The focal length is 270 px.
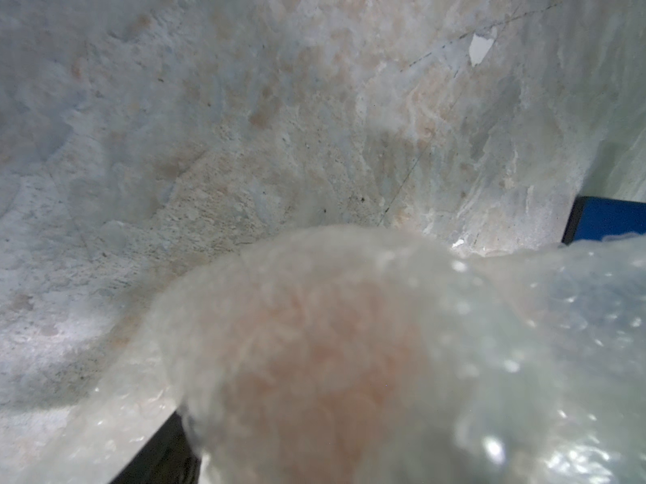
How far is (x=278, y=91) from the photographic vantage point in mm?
120

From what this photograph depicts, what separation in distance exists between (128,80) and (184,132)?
0.078 feet

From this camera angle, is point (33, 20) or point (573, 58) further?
point (573, 58)

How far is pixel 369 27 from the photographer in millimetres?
133

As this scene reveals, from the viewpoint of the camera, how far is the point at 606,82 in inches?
9.56

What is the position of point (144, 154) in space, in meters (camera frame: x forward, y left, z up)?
(0.101, 0.070, 0.032)

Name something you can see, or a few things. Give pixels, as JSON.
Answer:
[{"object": "mug", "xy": [306, 368]}]

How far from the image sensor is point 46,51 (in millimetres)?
81

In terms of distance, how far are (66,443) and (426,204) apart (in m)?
0.222

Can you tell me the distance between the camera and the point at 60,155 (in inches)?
3.48

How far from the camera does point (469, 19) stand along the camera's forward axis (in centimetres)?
15.9

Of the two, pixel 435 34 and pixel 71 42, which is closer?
pixel 71 42

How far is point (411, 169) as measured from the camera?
0.168 meters

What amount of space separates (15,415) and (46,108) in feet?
0.375

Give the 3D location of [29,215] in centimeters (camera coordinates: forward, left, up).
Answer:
(8.7, 10.4, 0.9)

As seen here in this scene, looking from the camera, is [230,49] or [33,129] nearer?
[33,129]

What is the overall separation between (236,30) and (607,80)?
301 mm

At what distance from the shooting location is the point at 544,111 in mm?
214
